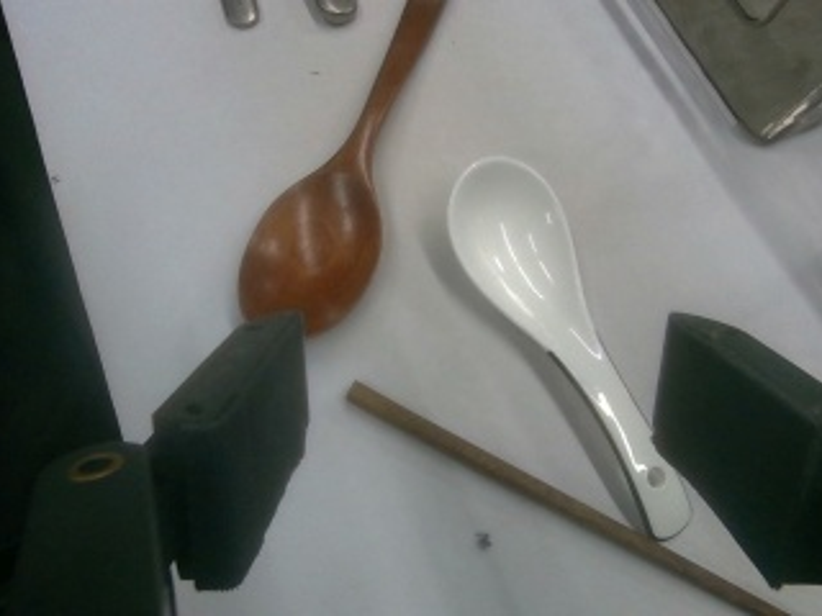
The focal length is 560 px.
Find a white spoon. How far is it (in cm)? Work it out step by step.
Location: (509, 224)
Endpoints: (476, 166), (662, 537)
Apparent size = √((662 - 476)² + (537 - 166)²) = 415 px
True size ≈ 13.2 cm
Distance from the camera = focal length × true size / apparent size = 560 × 13.2 / 415 = 17.8 cm
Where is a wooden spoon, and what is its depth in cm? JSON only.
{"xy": [317, 239], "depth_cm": 17.6}
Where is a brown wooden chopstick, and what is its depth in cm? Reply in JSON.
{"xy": [366, 396], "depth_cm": 17.4}
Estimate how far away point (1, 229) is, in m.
0.21
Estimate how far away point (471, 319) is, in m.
0.19
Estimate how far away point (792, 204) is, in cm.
22.8
